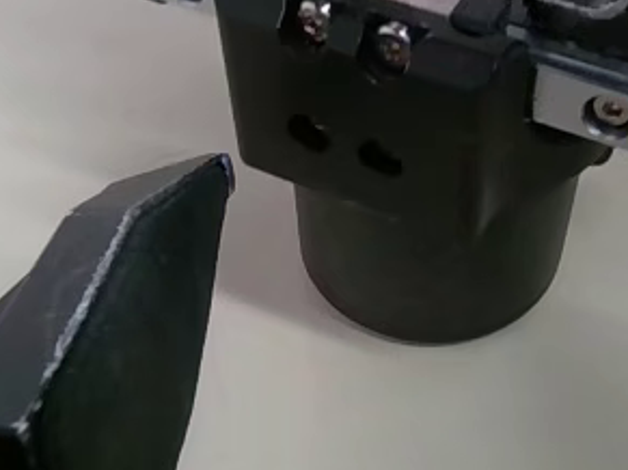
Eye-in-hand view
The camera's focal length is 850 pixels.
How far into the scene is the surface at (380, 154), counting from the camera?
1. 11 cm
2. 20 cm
1.
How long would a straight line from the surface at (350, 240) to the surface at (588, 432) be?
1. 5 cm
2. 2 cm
1.
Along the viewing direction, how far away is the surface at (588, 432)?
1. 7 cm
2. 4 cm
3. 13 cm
3.
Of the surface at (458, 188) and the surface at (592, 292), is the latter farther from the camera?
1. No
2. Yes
2.
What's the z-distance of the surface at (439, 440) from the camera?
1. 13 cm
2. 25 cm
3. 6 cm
1.
